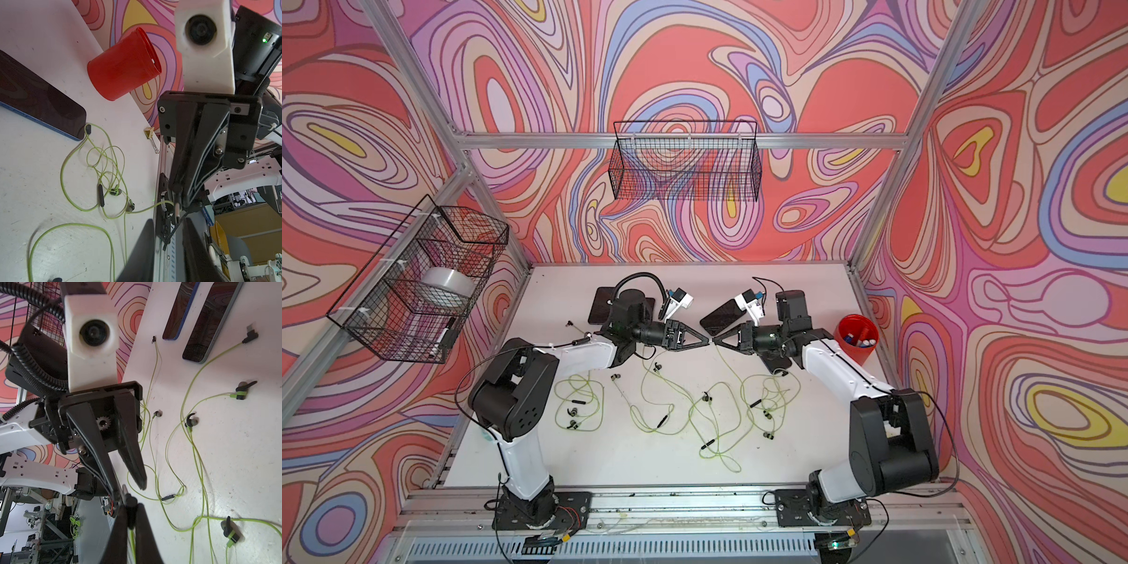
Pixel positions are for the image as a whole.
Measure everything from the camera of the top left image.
Can you see whether the spot at 141,118 or the spot at 197,17 is farther from the camera? Reply in plain English. -> The spot at 141,118 is deeper.
Can you see whether the phone seen at 24,95 or the spot at 133,32 is farther from the camera? Reply in plain English. -> The spot at 133,32 is deeper.
Can you see whether the spot at 54,58 or the spot at 184,95 is farther from the camera? Reply in plain English. -> The spot at 54,58 is deeper.
Can you see whether the spot at 93,22 or the spot at 146,77 is farther from the camera? Reply in plain English. -> The spot at 93,22 is deeper.
Distance of the spot at 197,17 relative to the spot at 93,22? Reply in plain English. -> roughly 53.4 centimetres
Checking: how far is the spot at 184,95 from the phone seen at 24,95? Reply in plain English. -> Best guess: 22.6 centimetres.
Give the 3D distance separating the spot at 146,77 and the spot at 54,58. Reply in plain English. -> Approximately 18.3 centimetres.
